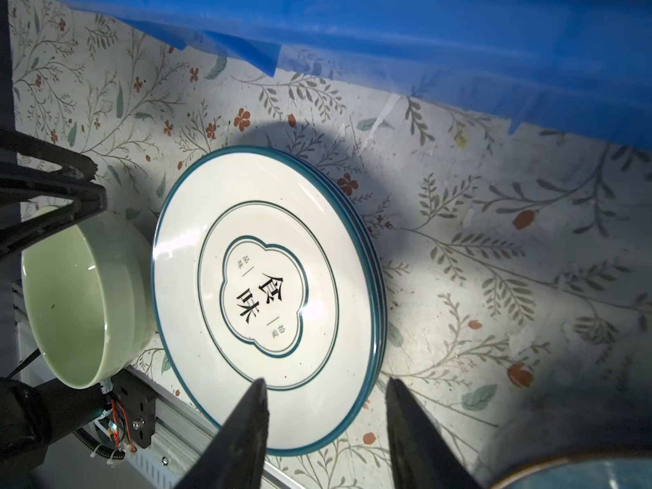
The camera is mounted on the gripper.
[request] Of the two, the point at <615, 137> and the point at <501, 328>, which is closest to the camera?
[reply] The point at <615, 137>.
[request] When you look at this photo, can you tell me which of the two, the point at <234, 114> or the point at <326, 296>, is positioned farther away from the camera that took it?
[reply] The point at <234, 114>.
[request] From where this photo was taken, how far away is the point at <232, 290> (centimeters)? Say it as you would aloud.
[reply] Twenty-two centimetres.
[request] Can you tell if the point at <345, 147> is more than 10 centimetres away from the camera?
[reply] Yes.
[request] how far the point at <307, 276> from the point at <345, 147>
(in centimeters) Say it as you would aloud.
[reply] Nine centimetres.
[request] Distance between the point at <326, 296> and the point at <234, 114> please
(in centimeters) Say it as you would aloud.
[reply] Sixteen centimetres.
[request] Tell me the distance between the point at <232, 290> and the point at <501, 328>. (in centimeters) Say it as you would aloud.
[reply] Eighteen centimetres.
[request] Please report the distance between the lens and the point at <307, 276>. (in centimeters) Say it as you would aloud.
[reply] Nineteen centimetres.
